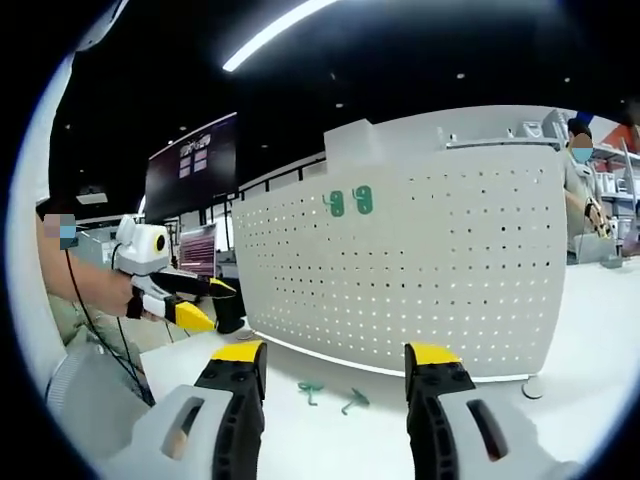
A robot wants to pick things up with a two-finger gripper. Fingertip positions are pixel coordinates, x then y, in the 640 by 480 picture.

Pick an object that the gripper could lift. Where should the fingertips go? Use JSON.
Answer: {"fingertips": [[294, 381], [313, 396]]}

